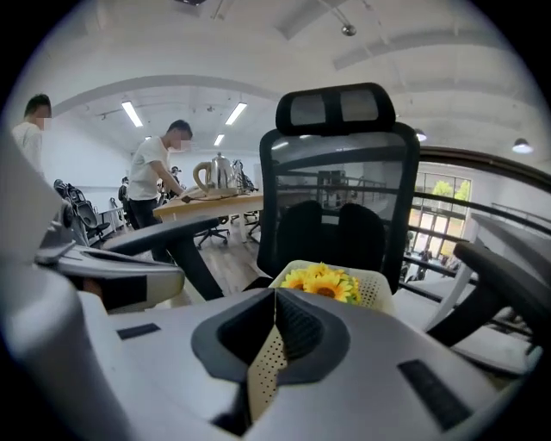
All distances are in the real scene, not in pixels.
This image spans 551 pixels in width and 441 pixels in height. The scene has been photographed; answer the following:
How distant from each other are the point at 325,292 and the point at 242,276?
3.670ft

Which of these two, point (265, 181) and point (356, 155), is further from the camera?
point (265, 181)

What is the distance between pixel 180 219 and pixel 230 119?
399.5 centimetres

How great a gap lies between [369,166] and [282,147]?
0.281 metres

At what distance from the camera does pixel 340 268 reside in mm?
304

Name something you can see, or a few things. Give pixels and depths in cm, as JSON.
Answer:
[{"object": "flowers", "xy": [324, 282], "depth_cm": 23.7}]

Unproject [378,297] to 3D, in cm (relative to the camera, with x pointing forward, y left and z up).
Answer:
(23.2, -23.8, -18.1)

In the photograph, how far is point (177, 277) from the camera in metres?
0.106

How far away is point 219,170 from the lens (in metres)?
0.576

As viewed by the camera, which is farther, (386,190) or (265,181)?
(265,181)

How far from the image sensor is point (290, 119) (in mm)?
363

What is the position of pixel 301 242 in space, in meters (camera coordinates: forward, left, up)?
(0.388, -0.076, -0.067)

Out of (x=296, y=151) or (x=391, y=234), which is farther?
(x=296, y=151)

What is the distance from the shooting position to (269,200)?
1.424 ft

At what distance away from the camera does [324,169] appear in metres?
0.362

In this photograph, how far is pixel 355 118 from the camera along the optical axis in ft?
0.955

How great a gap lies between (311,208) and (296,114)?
31.6cm

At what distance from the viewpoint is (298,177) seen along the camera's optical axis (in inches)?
15.60
